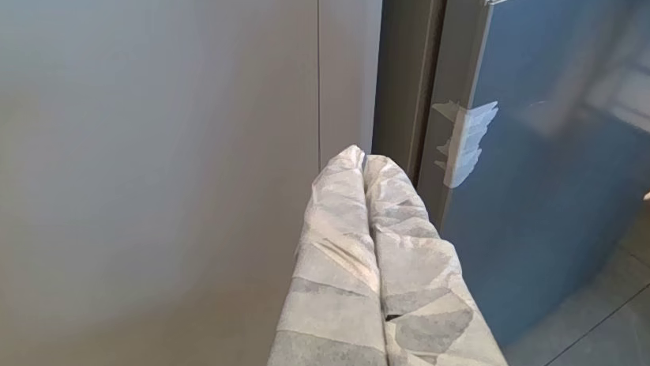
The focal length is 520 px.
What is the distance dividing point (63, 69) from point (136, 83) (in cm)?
4.6

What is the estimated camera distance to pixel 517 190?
24.24 inches

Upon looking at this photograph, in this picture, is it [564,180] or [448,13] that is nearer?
[448,13]

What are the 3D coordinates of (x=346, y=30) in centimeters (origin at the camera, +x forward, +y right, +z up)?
(43.1, 1.8, 12.7)

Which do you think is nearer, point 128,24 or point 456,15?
point 128,24

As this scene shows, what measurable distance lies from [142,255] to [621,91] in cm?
58.5

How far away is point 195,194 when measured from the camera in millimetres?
427

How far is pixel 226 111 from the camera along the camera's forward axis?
15.73 inches

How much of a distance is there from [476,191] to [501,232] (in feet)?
0.454

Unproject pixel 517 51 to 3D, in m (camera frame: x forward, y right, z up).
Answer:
(0.448, 0.167, 0.114)

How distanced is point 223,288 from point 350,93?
0.233 metres

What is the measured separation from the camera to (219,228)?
1.532 ft

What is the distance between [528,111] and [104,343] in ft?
1.539

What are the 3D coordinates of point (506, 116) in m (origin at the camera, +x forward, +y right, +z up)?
(0.500, 0.176, 0.064)

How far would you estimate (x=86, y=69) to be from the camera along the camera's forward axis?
0.318 m

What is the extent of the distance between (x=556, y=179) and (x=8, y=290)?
2.032 ft

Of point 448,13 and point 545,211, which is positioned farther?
point 545,211

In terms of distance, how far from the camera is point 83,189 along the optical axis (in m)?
0.361

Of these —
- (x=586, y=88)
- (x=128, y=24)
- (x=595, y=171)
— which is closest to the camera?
(x=128, y=24)

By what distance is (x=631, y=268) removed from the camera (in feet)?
3.990

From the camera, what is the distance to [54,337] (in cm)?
42.5

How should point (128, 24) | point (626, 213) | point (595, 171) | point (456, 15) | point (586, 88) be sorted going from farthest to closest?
point (626, 213) → point (595, 171) → point (586, 88) → point (456, 15) → point (128, 24)

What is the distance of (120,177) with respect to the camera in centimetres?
37.4
